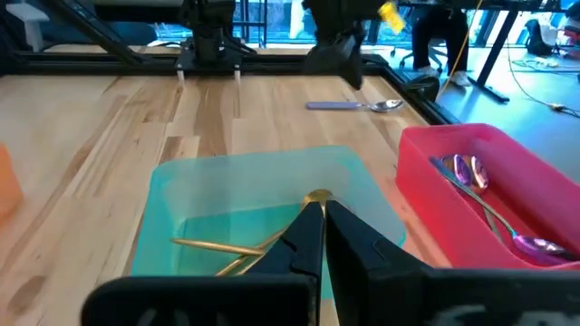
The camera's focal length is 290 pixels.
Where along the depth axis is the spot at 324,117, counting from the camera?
0.486 m

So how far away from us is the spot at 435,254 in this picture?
0.284 m

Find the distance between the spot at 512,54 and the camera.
3.798 m

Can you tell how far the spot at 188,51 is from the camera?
0.621 m

